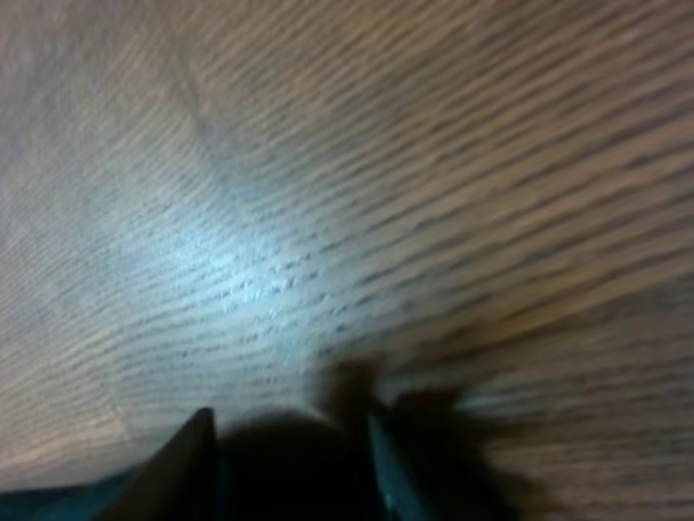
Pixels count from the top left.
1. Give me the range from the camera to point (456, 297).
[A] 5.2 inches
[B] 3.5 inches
B
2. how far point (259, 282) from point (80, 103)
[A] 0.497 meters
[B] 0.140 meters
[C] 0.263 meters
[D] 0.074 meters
D
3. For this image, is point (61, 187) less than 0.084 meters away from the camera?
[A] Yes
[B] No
B
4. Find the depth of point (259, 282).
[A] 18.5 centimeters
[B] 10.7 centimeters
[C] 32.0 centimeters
B
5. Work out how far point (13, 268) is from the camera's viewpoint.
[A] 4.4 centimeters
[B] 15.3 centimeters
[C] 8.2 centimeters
B
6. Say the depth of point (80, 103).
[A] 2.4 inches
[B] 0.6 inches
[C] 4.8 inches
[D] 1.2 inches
C
